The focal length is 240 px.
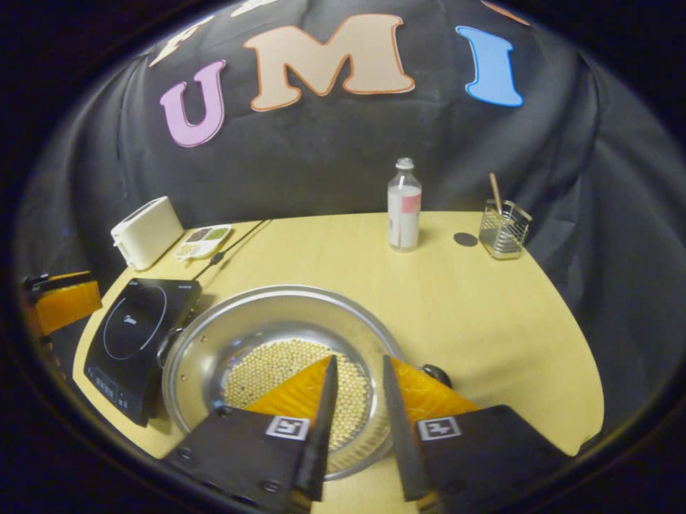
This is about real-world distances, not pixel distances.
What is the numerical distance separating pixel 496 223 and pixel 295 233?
453mm

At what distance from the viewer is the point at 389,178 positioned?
0.521m

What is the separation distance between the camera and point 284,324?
0.290m

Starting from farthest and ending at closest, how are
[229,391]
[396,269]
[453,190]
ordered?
[453,190] → [396,269] → [229,391]

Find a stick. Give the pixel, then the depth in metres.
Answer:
(496,193), 0.381 metres

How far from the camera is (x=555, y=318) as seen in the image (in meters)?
0.236

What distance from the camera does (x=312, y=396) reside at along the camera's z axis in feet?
0.286

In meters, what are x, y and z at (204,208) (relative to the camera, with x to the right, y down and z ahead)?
(-0.451, -0.180, 0.633)

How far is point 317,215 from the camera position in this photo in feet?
2.050

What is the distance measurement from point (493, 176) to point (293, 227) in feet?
1.649

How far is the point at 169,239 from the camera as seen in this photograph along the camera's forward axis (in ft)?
1.878

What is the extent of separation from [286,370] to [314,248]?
299 millimetres

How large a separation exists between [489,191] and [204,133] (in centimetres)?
79.0

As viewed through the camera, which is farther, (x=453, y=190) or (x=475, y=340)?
(x=453, y=190)

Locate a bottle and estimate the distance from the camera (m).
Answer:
(404,207), 0.381 m

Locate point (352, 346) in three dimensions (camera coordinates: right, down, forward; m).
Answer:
(0.010, 0.121, 0.255)

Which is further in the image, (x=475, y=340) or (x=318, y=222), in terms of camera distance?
(x=318, y=222)

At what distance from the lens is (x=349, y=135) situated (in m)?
0.453

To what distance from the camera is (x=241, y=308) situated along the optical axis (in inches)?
10.83
